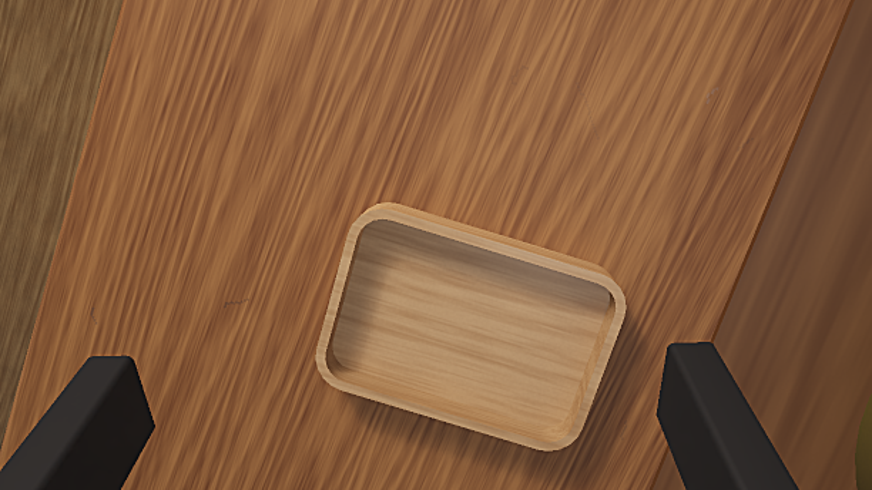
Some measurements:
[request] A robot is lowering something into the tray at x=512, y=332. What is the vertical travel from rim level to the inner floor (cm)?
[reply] Roughly 0.8 cm
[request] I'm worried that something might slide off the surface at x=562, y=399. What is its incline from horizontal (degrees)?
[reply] Roughly 0 degrees
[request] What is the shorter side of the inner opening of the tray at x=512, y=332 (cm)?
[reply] Roughly 4.5 cm
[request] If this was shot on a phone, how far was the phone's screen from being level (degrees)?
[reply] Roughly 14 degrees
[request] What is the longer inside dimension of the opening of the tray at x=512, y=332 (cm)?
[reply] Roughly 6.7 cm
